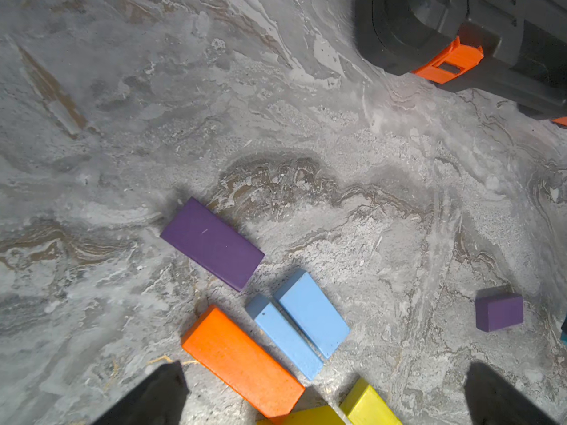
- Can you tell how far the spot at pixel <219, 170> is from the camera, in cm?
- Roughly 21.7 cm from the viewpoint.
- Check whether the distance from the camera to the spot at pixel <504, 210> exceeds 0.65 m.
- No
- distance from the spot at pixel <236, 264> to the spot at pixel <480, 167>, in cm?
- I get 28.4 cm.
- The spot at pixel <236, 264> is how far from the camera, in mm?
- About 202 mm.
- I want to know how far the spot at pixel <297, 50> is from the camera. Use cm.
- Depth: 24.0 cm.
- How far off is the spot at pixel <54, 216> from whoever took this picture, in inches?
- Estimated at 7.4 in.
